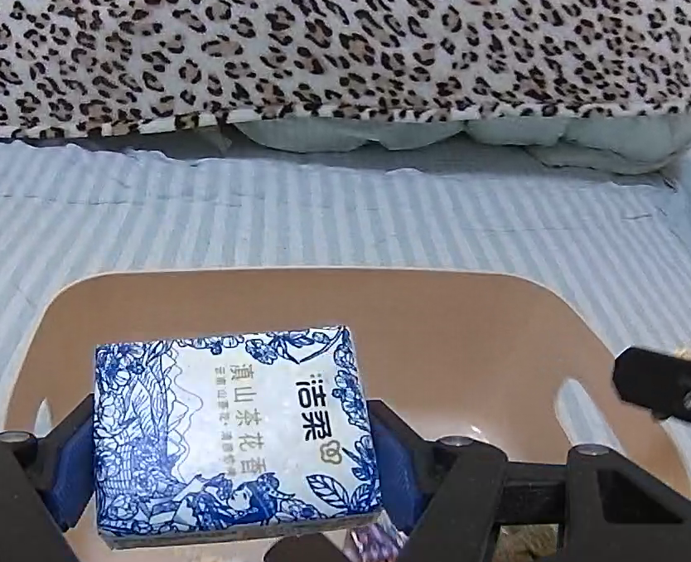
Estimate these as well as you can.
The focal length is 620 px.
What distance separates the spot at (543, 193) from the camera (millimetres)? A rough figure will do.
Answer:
718
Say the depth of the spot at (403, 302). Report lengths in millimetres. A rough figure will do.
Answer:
360
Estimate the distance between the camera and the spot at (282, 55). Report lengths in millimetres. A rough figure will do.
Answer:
636
